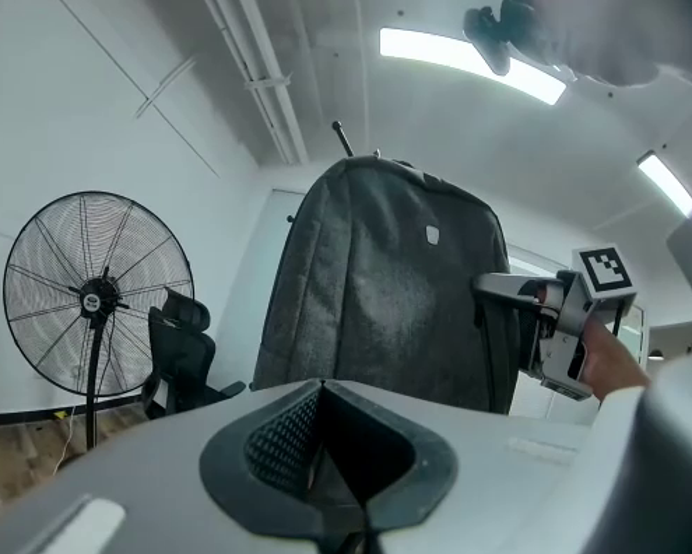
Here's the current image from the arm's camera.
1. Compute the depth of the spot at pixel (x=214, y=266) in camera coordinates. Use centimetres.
161.0 cm
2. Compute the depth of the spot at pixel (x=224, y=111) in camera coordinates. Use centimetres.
133.4 cm
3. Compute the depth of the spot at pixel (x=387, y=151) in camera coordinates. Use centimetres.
197.4 cm
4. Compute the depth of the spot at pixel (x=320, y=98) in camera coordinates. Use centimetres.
170.2 cm
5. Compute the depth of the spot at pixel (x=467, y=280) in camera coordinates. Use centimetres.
25.0 cm
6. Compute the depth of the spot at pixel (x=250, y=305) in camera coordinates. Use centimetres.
169.5 cm
